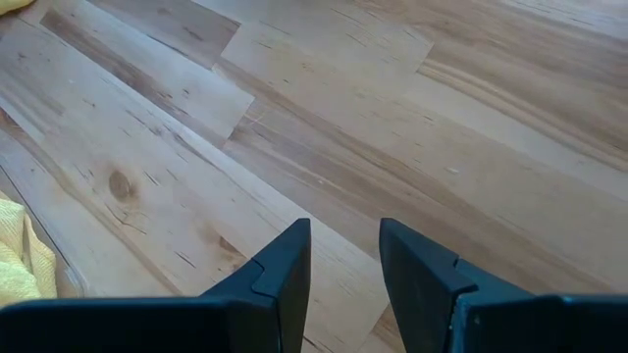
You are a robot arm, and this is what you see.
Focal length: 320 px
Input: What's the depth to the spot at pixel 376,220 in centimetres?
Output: 17.8cm
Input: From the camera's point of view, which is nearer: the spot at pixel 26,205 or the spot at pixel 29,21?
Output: The spot at pixel 26,205
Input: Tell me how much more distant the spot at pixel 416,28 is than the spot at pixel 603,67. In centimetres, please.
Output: 3.6cm
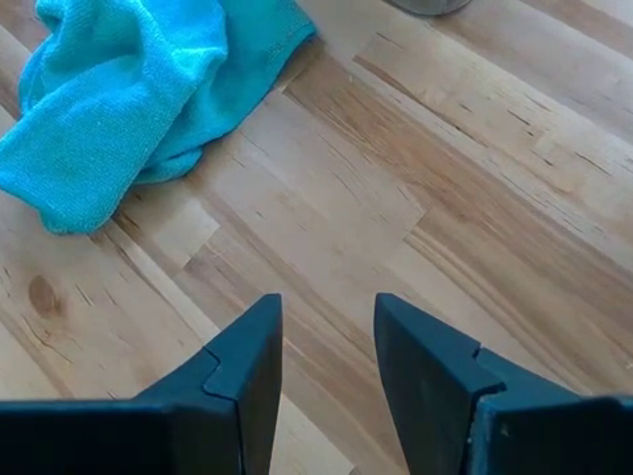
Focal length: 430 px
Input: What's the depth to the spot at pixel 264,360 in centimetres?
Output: 7.3cm
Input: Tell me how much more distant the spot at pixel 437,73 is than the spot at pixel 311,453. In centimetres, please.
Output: 4.2cm
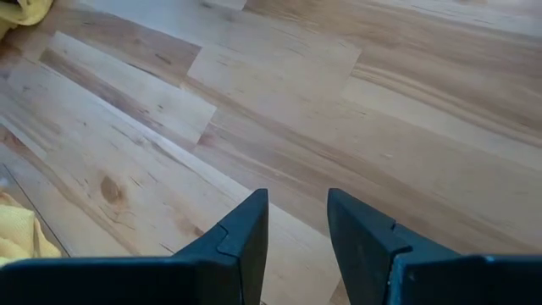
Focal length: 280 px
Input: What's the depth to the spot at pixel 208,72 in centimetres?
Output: 24.2cm
